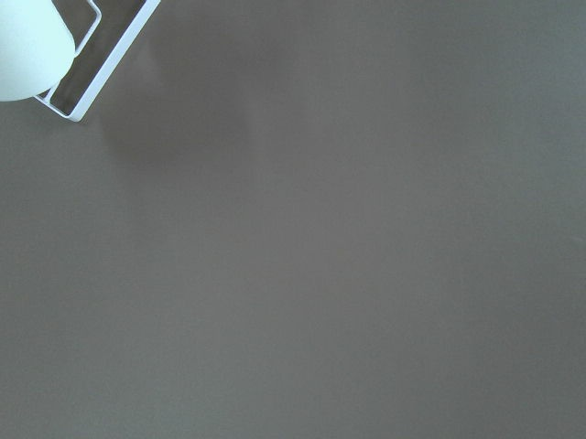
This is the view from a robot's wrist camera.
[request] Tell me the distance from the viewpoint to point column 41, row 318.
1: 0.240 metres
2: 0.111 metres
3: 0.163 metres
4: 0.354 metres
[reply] 4
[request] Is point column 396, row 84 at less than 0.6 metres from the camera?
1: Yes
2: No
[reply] 1
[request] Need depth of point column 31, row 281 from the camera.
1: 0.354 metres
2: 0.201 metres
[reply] 1
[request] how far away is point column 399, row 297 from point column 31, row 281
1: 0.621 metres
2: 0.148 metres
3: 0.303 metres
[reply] 3
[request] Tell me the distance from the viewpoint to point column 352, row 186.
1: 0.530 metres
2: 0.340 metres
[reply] 2
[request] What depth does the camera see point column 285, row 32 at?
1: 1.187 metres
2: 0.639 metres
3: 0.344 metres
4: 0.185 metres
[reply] 3
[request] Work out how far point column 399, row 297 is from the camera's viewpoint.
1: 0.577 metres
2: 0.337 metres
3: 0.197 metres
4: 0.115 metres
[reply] 2
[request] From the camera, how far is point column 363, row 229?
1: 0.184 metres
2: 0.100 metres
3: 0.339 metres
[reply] 3
